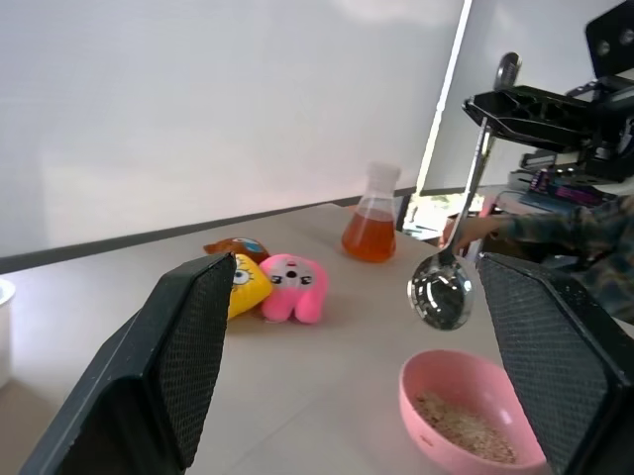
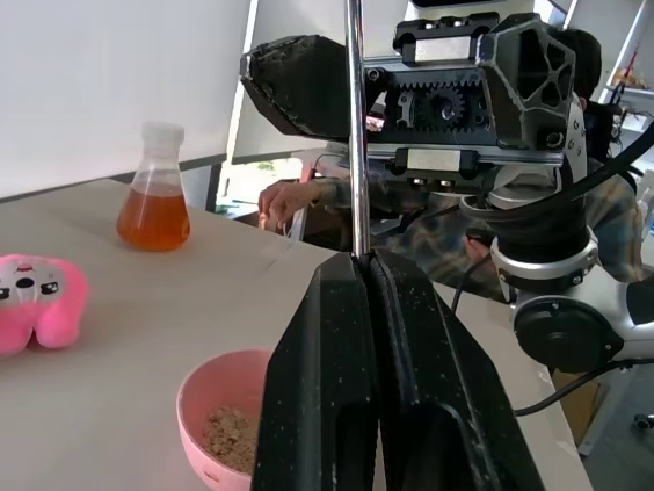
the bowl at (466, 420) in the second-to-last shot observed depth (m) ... 0.36
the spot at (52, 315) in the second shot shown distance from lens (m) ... 0.39
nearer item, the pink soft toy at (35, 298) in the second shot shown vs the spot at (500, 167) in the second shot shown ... spot at (500, 167) in the second shot shown
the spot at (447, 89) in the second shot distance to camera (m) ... 0.15
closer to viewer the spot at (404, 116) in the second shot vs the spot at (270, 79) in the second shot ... spot at (270, 79) in the second shot
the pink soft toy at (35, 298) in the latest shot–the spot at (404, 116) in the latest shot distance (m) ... 0.37
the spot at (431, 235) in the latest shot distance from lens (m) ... 1.02
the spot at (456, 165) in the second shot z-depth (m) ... 0.14
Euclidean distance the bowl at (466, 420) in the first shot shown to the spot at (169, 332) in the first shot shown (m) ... 0.37
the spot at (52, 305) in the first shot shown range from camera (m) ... 0.45
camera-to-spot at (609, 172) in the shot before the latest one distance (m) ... 0.23
